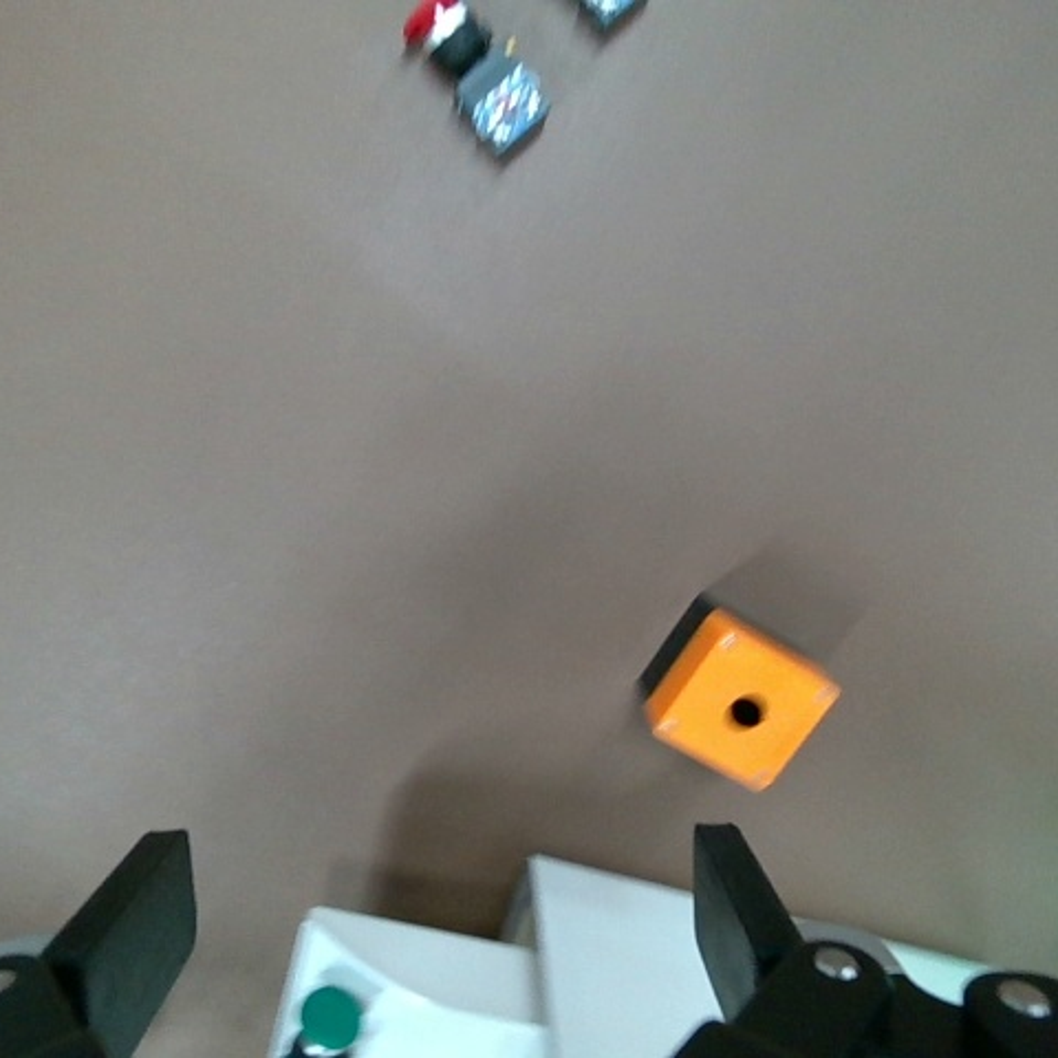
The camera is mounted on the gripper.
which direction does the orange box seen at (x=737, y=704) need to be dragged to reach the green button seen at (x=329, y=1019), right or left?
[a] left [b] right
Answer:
a
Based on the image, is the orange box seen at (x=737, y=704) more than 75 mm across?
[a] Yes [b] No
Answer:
a
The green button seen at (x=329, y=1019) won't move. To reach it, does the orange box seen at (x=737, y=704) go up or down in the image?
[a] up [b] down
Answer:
b
